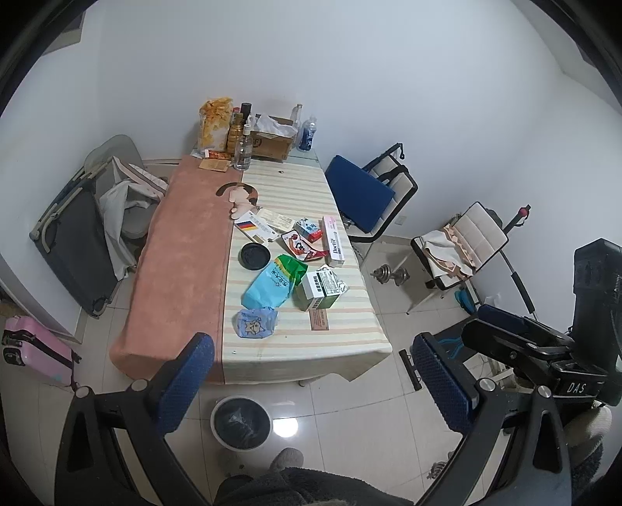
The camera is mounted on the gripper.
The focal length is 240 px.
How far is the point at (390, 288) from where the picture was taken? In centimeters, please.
180.5
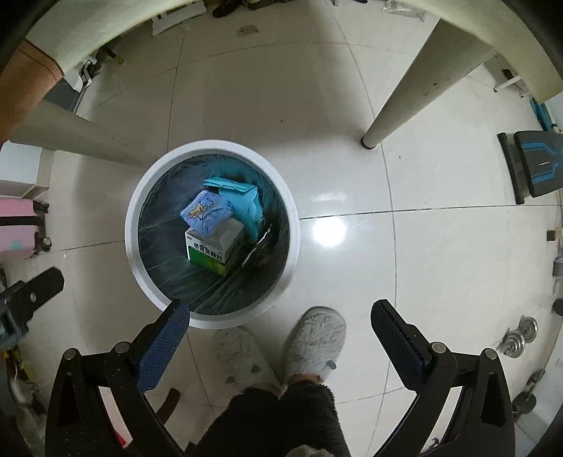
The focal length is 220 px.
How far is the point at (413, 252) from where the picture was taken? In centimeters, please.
48.4
